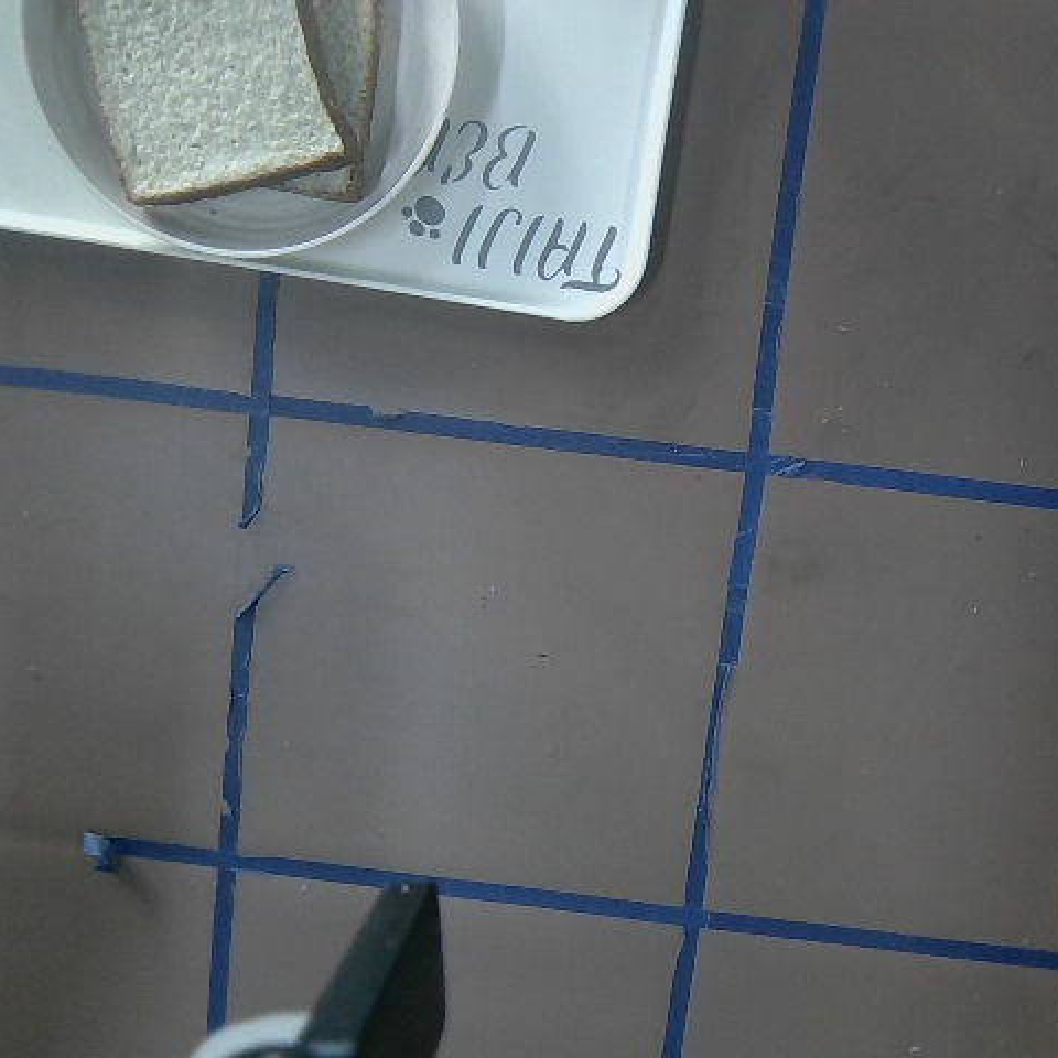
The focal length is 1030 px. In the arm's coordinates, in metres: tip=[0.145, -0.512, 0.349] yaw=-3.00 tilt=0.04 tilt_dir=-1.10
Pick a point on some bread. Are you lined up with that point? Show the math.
Bread: pixel (208, 82)
Where the gripper would land: (706, 594)
Error right in the picture ≈ -0.215 m
Error up in the picture ≈ 0.237 m
Picture right, in the arm's axes = (cos(yaw), sin(yaw)) = (cos(-3.00), sin(-3.00)) = (-0.990, -0.141)
Picture up, in the arm's axes = (-sin(yaw), cos(yaw)) = (0.141, -0.990)
Move = error right · picture right + error up · picture up = -0.215 · (-0.990, -0.141) + 0.237 · (0.141, -0.990) = (0.246, -0.204) m
Goal = tip + move = (0.145, -0.512) + (0.246, -0.204) = (0.391, -0.716) m
Distance to move = √(0.246² + (-0.204)²) = 0.320 m
Lined up (within 0.02 m)? 0.320 ≥ 0.02, so no
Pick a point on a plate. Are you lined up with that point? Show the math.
Plate: pixel (261, 221)
Where the gripper would land: (706, 594)
Error right in the picture ≈ -0.212 m
Error up in the picture ≈ 0.186 m
Picture right, in the arm's axes = (cos(yaw), sin(yaw)) = (cos(-3.00), sin(-3.00)) = (-0.990, -0.141)
Picture up, in the arm's axes = (-sin(yaw), cos(yaw)) = (0.141, -0.990)
Move = error right · picture right + error up · picture up = -0.212 · (-0.990, -0.141) + 0.186 · (0.141, -0.990) = (0.236, -0.154) m
Goal = tip + move = (0.145, -0.512) + (0.236, -0.154) = (0.381, -0.666) m
Distance to move = √(0.236² + (-0.154)²) = 0.282 m
Lined up (within 0.02 m)? 0.282 ≥ 0.02, so no
